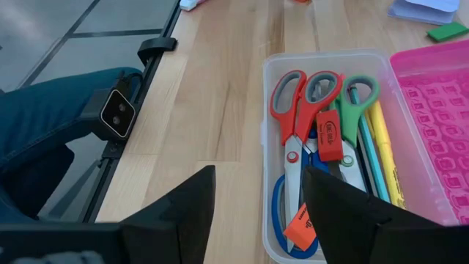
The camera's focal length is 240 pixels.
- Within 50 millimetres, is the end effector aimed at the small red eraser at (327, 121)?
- no
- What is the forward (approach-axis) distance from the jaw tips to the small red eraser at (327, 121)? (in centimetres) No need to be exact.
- 12 centimetres forward.
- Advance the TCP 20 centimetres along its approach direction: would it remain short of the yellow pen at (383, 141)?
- no
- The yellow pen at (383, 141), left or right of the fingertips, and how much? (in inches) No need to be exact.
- For the yellow pen at (383, 141): 5 inches to the right.
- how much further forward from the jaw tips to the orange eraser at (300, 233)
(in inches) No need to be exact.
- Around 2 inches forward.
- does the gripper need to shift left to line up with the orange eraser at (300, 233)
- no
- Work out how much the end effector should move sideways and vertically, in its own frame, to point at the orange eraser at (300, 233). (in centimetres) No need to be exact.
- The in-plane displacement from the gripper axis to the orange eraser at (300, 233) amounts to 4 centimetres to the right and 8 centimetres down.
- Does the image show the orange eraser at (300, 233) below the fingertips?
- Yes.
